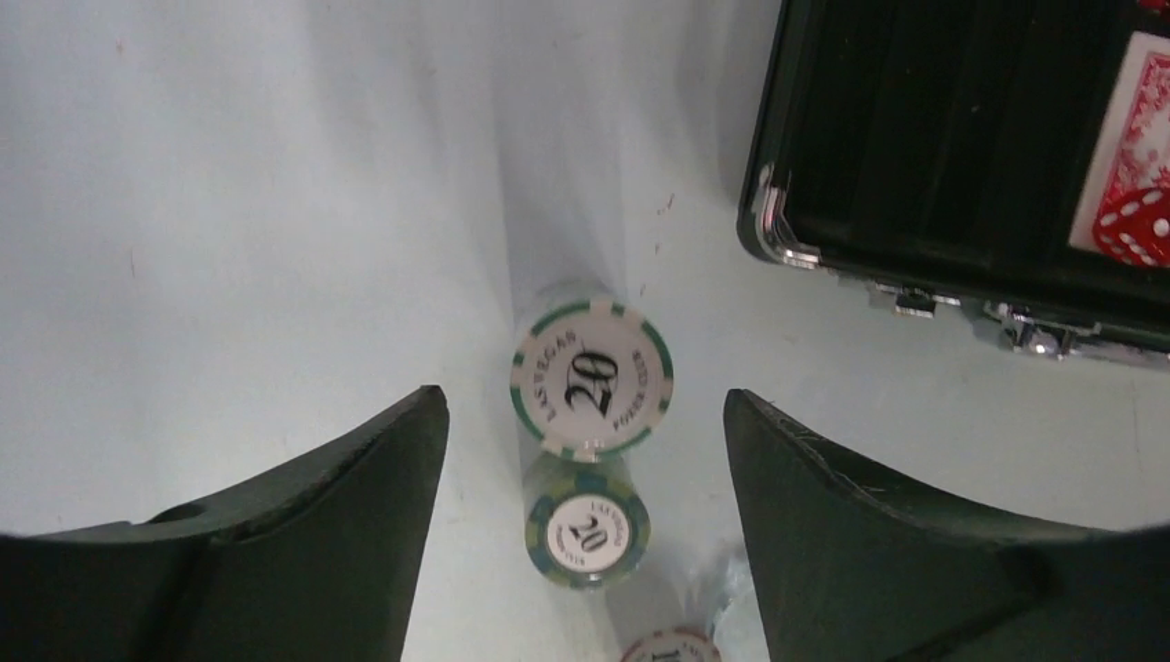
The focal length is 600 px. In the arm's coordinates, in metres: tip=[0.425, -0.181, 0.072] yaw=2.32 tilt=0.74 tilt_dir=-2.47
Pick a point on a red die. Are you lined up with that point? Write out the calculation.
Red die: pixel (1132, 228)
Going straight down, the gripper lands at: (579, 402)
Offset right in the image ~ 0.165 m
Offset up in the image ~ 0.043 m
Image right, in the arm's axes = (cos(yaw), sin(yaw)) = (cos(2.32), sin(2.32)) = (-0.681, 0.732)
Image up, in the arm's axes = (-sin(yaw), cos(yaw)) = (-0.732, -0.681)
Move = offset right * image right + offset up * image up = 0.165 * (-0.681, 0.732) + 0.043 * (-0.732, -0.681) = (-0.144, 0.091) m
New position = tip + move = (0.425, -0.181) + (-0.144, 0.091) = (0.281, -0.090) m
Length of the move = sqrt((-0.144)**2 + 0.091**2) = 0.170 m
Lined up (within 0.02 m)? 0.170 >= 0.02, so no
